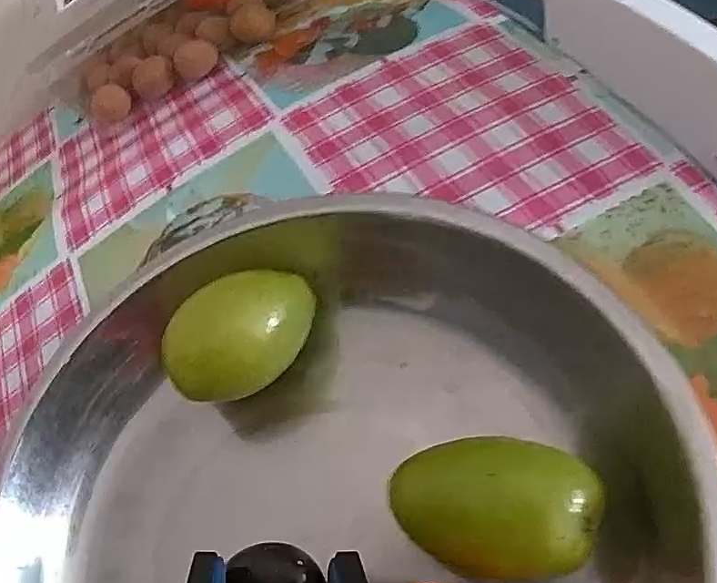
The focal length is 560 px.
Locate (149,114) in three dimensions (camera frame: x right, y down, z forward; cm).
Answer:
(-12.0, -11.3, 31.2)

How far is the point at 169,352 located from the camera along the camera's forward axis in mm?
173

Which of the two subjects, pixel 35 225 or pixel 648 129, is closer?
pixel 648 129

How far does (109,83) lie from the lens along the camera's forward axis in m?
0.290

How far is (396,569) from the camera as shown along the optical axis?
0.482 ft

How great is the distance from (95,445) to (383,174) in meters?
0.156

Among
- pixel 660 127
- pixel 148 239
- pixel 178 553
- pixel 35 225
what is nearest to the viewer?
pixel 178 553

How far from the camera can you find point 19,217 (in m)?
0.301

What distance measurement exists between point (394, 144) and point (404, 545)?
16.1 centimetres

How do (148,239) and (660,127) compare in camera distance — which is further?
(148,239)

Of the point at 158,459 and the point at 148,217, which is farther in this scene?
the point at 148,217

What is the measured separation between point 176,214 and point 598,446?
0.655 ft

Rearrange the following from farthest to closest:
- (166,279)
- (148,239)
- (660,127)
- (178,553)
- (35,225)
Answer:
(35,225), (148,239), (660,127), (166,279), (178,553)

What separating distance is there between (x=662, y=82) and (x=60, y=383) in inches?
10.35

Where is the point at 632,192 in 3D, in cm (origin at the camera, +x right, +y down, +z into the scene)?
(10.6, -4.3, 19.7)

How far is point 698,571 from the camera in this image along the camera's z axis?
102 millimetres

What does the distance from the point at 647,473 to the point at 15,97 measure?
0.453 m

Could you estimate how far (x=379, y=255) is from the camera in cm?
18.5

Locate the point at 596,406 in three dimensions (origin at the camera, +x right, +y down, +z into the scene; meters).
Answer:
(0.068, 0.029, 0.146)

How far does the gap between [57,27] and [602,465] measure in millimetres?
316

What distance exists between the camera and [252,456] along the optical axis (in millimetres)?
178

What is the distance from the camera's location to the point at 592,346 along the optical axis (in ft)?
0.475

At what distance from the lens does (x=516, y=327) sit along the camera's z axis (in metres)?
0.166
